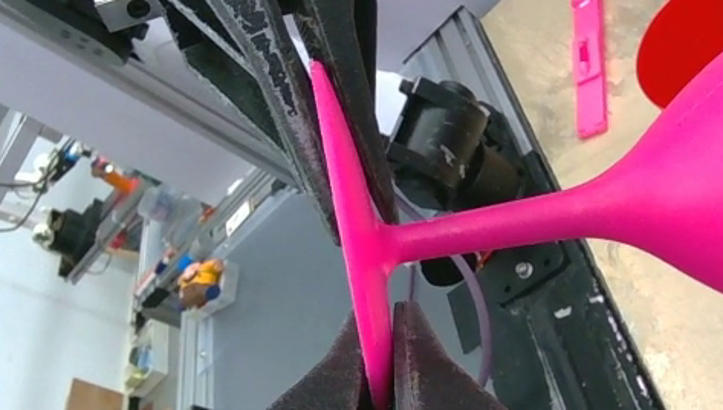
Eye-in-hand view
1. Are the camera and the spot at pixel <329, 11> separated by more than 6.5cm? Yes or no?
yes
2. Are the camera and the spot at pixel <48, 89> separated by more than 60cm? Yes or no?
yes
3. Are the camera and the spot at pixel <115, 349> separated by more than 590cm? Yes or no?
no
4. Are the camera and the spot at pixel <188, 276> separated by more than 210cm? Yes or no?
no
5. Are the camera and the spot at pixel <603, 305> separated by more than 40cm? Yes or no?
yes
6. Are the camera and the spot at pixel <392, 360> separated by more than 20cm? Yes or no?
no
